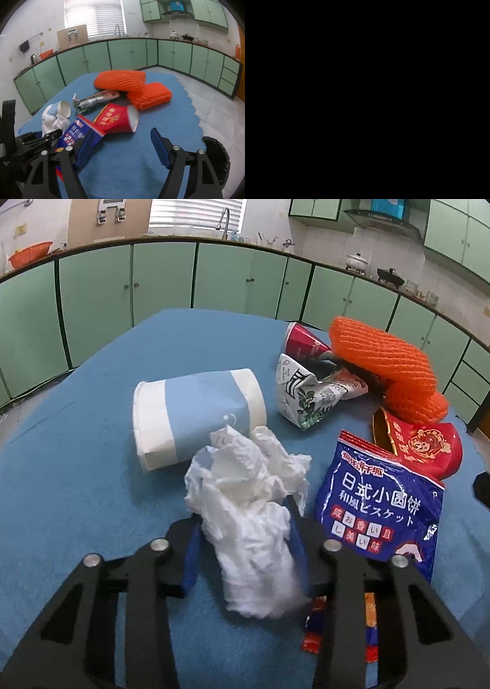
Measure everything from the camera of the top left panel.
From the viewpoint of this photo, the tipped red paper cup located at (117, 119) is 0.158 meters away.
To grasp the tipped red paper cup located at (117, 119), the gripper must open about 0.090 meters.
